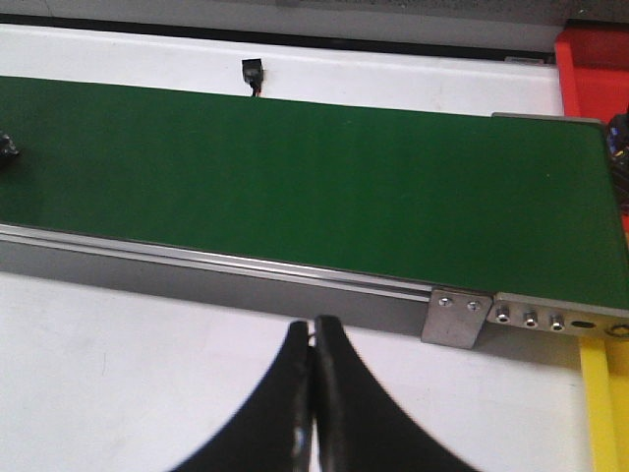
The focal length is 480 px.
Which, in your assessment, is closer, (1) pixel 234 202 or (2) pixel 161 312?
(1) pixel 234 202

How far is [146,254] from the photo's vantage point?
1.033 ft

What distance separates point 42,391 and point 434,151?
313 millimetres

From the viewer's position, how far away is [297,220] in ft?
1.020

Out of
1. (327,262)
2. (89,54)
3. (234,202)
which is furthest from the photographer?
(89,54)

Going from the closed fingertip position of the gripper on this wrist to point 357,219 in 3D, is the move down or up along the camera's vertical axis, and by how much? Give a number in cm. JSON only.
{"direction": "up", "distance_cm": 3.5}

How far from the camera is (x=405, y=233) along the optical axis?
0.300 m

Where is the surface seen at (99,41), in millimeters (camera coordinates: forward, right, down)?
(581, -252, -217)

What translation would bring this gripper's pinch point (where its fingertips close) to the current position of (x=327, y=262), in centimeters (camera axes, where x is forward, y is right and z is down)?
(17.4, 0.7, -0.9)

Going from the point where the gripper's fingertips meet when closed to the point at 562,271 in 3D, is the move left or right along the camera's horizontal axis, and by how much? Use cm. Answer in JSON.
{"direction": "right", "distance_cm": 13.9}

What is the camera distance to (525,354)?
1.049ft

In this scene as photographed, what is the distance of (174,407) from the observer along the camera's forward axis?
31.5 cm

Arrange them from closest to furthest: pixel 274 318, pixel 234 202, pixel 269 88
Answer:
pixel 234 202, pixel 274 318, pixel 269 88

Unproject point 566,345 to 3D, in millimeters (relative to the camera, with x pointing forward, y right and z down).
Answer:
(321, 168, 80)

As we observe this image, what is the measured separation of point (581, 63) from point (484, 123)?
0.213 m

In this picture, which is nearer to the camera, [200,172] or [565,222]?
[565,222]

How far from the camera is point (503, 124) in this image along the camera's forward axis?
35.1 centimetres

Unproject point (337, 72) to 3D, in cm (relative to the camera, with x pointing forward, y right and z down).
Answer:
(51.5, 2.8, -16.1)

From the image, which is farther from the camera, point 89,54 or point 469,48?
point 89,54

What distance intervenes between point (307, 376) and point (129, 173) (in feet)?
0.974

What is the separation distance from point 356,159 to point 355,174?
14 mm

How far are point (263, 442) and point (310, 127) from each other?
31.4 centimetres

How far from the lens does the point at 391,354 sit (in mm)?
326

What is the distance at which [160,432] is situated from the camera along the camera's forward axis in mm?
306

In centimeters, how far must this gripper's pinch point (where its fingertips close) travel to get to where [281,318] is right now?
23.5

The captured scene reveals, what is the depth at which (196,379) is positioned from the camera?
0.325 metres

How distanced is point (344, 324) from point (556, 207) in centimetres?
15.7
